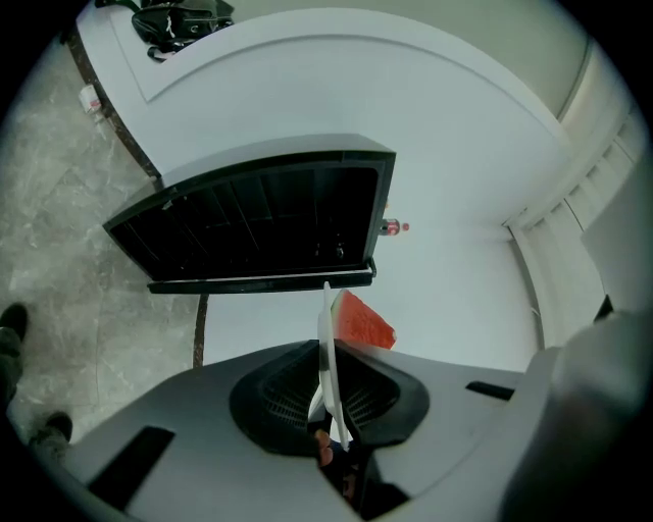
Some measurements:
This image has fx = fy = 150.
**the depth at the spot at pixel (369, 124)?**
It's 44.2 centimetres away.

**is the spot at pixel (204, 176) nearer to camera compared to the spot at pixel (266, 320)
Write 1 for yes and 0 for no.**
1

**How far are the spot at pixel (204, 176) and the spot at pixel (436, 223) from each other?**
Approximately 116.3 centimetres.

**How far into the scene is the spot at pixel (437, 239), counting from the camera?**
The camera is 94.1 centimetres from the spot at pixel (437, 239).

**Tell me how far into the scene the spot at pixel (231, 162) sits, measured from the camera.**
27.4 centimetres from the camera.

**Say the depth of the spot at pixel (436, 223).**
87.2 centimetres, roughly.

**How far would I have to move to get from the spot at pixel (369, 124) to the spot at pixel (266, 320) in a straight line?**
Somewhere around 106.7 centimetres.

